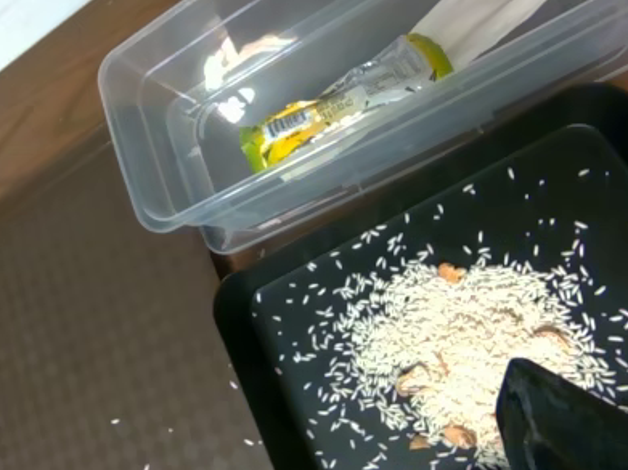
camera depth of point <572, 170>: 12.9 in
point <509, 356> depth estimate: 12.5 in
distance from camera to point <450, 218>: 13.5 in
more distant: point <482, 60> or point <432, 220>: Point <432, 220>
camera range to point <269, 287>: 14.7 in
measured depth of point <138, 417>: 15.4 in
